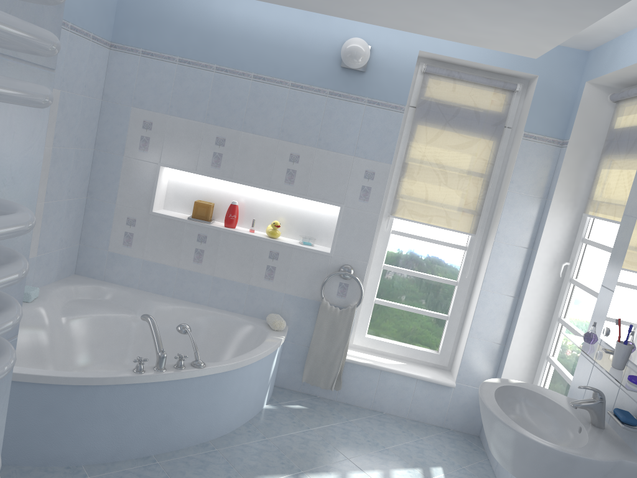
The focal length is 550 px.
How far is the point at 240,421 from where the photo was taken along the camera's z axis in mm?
3207

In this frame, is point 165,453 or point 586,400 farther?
point 165,453

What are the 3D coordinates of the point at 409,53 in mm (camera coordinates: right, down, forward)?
(575, -1169, 3483)

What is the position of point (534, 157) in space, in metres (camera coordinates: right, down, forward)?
(1.37, -0.52, 3.50)

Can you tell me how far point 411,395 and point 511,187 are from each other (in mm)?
1544

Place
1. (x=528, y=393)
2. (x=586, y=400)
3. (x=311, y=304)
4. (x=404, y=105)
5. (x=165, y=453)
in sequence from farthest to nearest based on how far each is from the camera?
(x=311, y=304)
(x=404, y=105)
(x=165, y=453)
(x=528, y=393)
(x=586, y=400)

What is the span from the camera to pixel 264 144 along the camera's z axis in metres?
3.64

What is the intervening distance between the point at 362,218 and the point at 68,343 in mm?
1974

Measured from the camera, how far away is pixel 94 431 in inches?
101

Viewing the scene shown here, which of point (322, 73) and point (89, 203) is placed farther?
point (89, 203)

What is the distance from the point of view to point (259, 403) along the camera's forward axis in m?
3.39

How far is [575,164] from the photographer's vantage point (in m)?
3.39

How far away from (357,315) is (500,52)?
1.98 m

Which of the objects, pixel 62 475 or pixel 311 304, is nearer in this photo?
pixel 62 475

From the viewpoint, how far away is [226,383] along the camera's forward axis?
2.99 m

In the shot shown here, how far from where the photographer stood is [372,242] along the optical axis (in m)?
3.66

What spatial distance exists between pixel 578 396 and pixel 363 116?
2.04 m

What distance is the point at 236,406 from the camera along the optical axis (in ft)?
10.2

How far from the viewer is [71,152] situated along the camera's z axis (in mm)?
3469

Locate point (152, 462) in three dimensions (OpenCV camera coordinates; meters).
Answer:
(-0.81, 1.10, 2.70)

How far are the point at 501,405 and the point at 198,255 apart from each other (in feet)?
7.28

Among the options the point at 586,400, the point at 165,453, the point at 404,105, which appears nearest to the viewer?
the point at 586,400

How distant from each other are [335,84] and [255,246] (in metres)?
1.19
